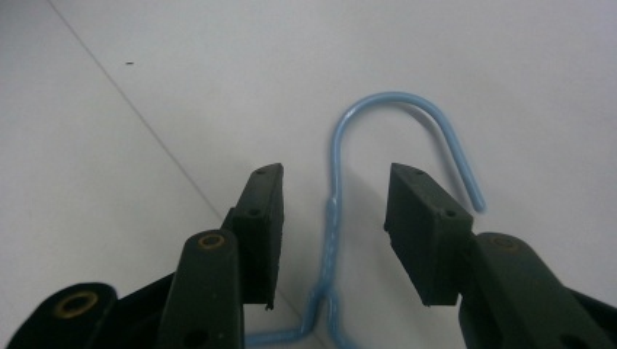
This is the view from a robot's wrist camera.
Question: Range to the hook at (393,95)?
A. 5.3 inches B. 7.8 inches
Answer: A.

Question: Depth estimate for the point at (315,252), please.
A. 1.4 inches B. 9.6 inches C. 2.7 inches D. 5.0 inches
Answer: D.

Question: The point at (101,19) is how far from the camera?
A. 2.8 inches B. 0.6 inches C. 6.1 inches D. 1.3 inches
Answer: C.

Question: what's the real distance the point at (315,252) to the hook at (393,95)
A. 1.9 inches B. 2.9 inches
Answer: B.

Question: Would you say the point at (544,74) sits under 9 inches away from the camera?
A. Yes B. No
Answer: A.

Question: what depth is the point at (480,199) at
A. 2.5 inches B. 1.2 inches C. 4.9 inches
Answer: C.

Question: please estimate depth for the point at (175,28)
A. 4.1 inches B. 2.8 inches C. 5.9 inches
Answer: C.

